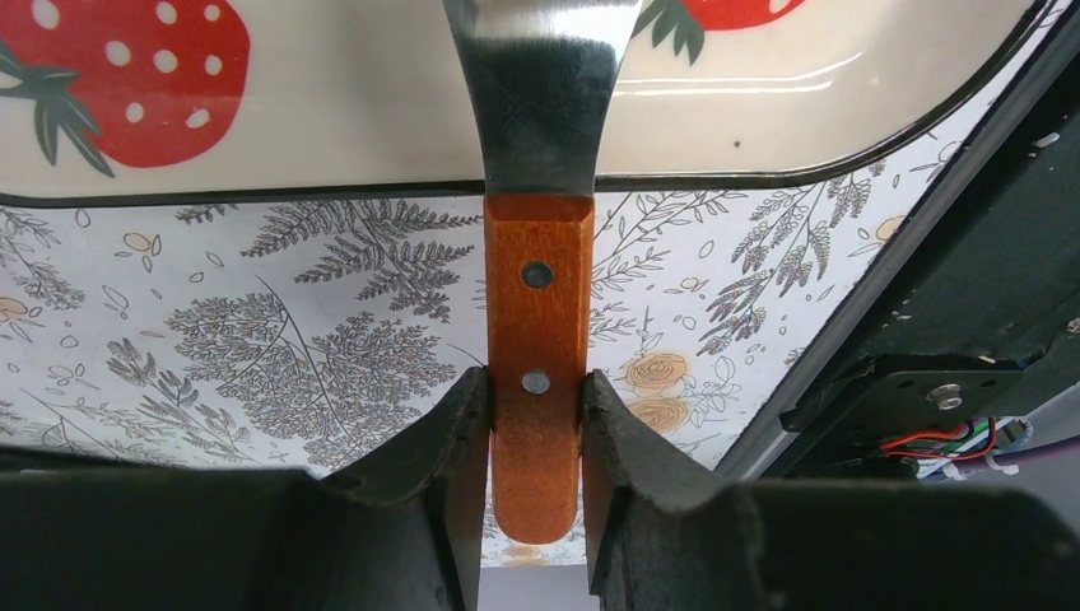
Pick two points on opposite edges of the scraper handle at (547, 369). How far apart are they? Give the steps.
True size ≈ 2.2 cm
Edges: (489, 369), (585, 369)
Apparent size = 585 - 489 = 96 px
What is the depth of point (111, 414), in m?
0.242
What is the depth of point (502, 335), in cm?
12.4
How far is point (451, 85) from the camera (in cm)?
13.0
